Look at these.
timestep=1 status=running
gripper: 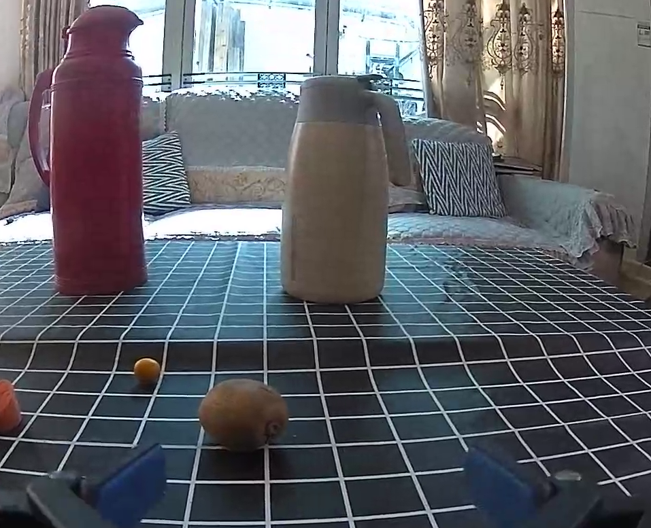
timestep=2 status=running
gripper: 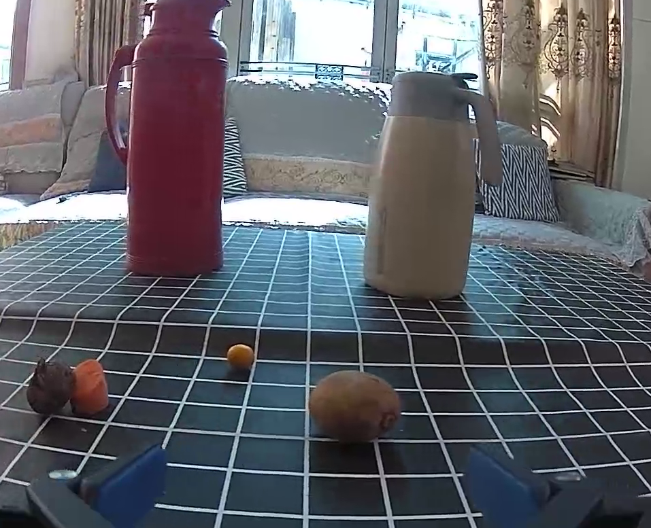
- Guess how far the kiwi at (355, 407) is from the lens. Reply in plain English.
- The camera is separated from the kiwi at (355, 407) by 11.9 inches.
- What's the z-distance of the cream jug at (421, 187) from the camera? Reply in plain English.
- The z-distance from the camera to the cream jug at (421, 187) is 21.5 inches.
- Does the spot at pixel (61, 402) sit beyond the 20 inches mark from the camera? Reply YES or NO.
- NO
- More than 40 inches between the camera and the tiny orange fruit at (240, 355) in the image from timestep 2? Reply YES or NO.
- NO
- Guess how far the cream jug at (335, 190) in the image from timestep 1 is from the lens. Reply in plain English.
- Along the camera's viewing axis, the cream jug at (335, 190) in the image from timestep 1 is 21.8 inches out.
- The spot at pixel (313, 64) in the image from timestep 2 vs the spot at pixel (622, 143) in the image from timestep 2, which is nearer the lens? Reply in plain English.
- Measured from the camera, the closer of the spot at pixel (313, 64) in the image from timestep 2 and the spot at pixel (622, 143) in the image from timestep 2 is the spot at pixel (622, 143) in the image from timestep 2.
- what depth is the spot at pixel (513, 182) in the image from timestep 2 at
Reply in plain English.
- The z-distance from the camera to the spot at pixel (513, 182) in the image from timestep 2 is 77.9 inches.
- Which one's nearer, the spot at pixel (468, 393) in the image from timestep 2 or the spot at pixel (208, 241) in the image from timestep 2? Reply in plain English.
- Looking at the spot at pixel (468, 393) in the image from timestep 2 and the spot at pixel (208, 241) in the image from timestep 2, what sits nearer the lens is the spot at pixel (468, 393) in the image from timestep 2.
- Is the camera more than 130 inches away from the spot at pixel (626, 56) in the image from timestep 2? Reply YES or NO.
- NO
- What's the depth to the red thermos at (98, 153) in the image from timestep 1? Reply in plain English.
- From where the picture was taken, the red thermos at (98, 153) in the image from timestep 1 is about 22.5 inches away.
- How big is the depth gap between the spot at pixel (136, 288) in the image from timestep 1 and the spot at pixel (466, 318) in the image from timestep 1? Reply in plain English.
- How much farther the spot at pixel (136, 288) in the image from timestep 1 is than the spot at pixel (466, 318) in the image from timestep 1 from the camera: 3.4 inches.
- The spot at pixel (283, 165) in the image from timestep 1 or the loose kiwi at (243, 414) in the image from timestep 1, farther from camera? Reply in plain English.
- Comparing the loose kiwi at (243, 414) in the image from timestep 1 and the spot at pixel (283, 165) in the image from timestep 1, the more distant object is the spot at pixel (283, 165) in the image from timestep 1.
